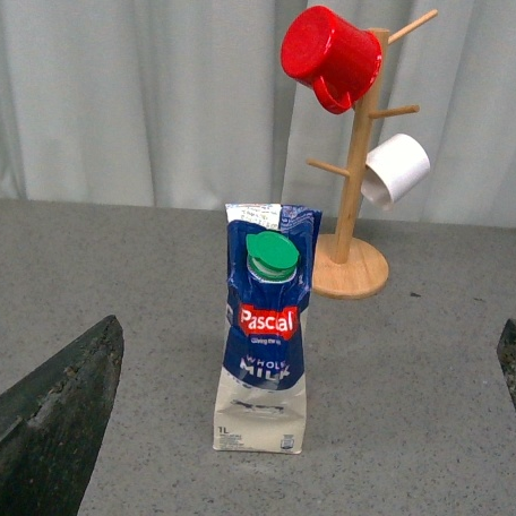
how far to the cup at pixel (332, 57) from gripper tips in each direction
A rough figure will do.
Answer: 5 cm to the right, 2 cm up and 34 cm forward, relative to the hand.
